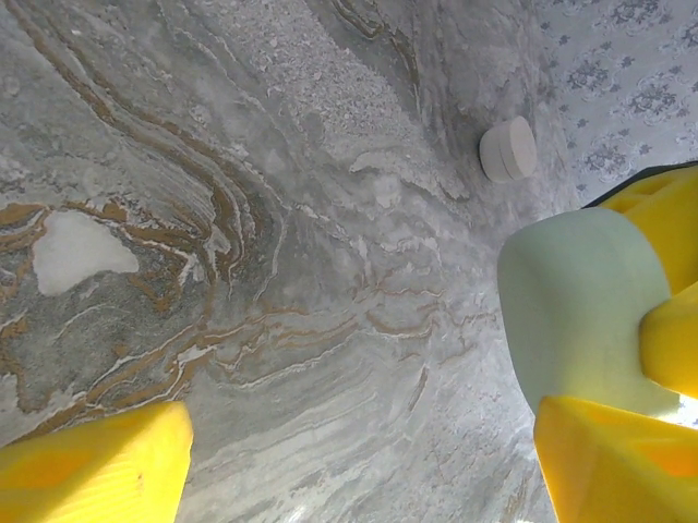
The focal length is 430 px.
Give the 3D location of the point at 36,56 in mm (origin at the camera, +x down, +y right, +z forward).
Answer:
(-46, -71, 95)

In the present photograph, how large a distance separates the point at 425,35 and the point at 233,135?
0.18 meters

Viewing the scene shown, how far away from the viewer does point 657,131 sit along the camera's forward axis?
54.1 cm

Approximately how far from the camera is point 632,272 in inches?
3.43

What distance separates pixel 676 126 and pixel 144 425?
66.1 cm

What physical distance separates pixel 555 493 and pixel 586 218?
0.06 meters

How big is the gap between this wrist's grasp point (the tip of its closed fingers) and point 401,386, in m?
0.10

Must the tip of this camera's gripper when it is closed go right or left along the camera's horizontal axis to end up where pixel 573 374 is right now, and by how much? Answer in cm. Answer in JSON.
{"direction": "right", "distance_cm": 4.6}

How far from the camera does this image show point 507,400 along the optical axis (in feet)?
0.90

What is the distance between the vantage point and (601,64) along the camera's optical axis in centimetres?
55.6

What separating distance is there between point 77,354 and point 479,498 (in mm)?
213

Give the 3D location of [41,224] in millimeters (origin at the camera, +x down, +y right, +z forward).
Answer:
(-8, -67, 91)

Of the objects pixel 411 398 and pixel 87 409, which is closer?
pixel 87 409

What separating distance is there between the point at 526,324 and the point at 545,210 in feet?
1.15

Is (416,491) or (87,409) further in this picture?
(416,491)

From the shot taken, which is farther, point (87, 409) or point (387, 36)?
point (387, 36)

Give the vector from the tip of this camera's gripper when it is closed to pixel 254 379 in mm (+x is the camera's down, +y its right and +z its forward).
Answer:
(0, -31, 35)

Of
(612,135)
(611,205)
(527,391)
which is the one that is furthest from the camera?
(612,135)

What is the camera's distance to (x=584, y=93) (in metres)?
0.58

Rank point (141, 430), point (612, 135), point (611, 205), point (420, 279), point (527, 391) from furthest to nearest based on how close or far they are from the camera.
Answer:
1. point (612, 135)
2. point (420, 279)
3. point (611, 205)
4. point (527, 391)
5. point (141, 430)

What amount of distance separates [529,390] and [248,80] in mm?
129

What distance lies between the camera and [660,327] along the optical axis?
0.09 m

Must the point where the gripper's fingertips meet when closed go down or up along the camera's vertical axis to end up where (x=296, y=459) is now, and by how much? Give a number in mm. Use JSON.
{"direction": "down", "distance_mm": 28}

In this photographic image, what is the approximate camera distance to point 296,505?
13.3 cm

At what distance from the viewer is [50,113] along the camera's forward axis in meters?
0.10

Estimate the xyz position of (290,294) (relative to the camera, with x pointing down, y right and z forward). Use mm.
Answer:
(11, -21, 144)

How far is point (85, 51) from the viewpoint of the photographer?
0.10 metres
